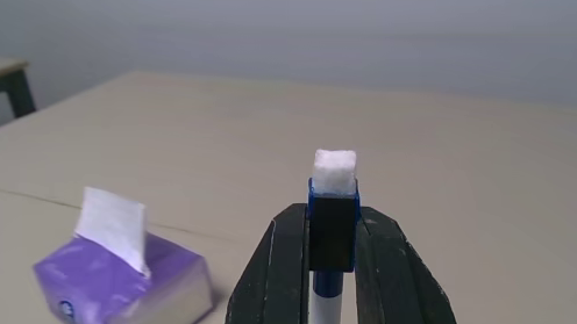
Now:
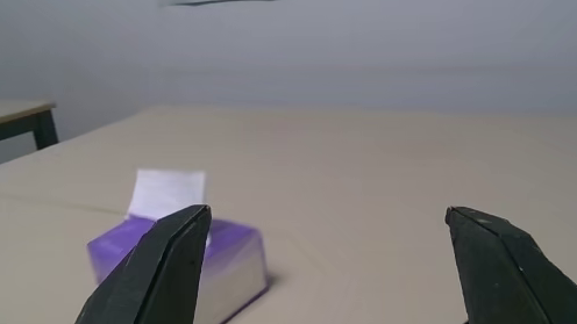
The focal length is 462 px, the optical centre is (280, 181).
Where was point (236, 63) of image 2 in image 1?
[218, 21]
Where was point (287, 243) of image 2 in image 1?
[241, 252]
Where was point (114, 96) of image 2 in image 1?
[93, 51]
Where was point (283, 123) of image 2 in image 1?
[258, 97]
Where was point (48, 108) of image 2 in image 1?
[20, 68]
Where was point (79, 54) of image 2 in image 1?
[54, 4]
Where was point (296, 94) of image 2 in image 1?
[278, 56]
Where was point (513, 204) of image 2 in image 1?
[471, 213]
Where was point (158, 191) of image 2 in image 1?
[105, 211]
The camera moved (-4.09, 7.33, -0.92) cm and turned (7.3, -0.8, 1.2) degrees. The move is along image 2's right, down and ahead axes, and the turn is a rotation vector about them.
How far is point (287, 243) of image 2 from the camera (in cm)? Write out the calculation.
Match in image 1: (241, 252)
Lens distortion: small
Without the rotation = (241, 252) rotated by (-7.3, 0.8, -1.2) degrees = (249, 314)
Parallax in y = 314 - 243 = 71 px
Pixels from centre = 314 - 181 = 133 px
Depth = (focal length · move down - pixels from centre · move ahead) / parallax = (462 · 7.33 - 133 · (-0.92)) / 71 = (3386.46 - (-122.36)) / 71 = 3508.82 / 71 = 49.4 cm
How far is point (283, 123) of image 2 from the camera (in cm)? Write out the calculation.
Match in image 1: (258, 97)
Lens distortion: small
Without the rotation = (258, 97) rotated by (-7.3, 0.8, -1.2) degrees = (264, 157)
Parallax in y = 157 - 123 = 34 px
Pixels from centre = 157 - 181 = -24 px
Depth = (focal length · move down - pixels from centre · move ahead) / parallax = (462 · 7.33 - (-24) · (-0.92)) / 34 = (3386.46 - 22.08) / 34 = 3364.38 / 34 = 99.0 cm
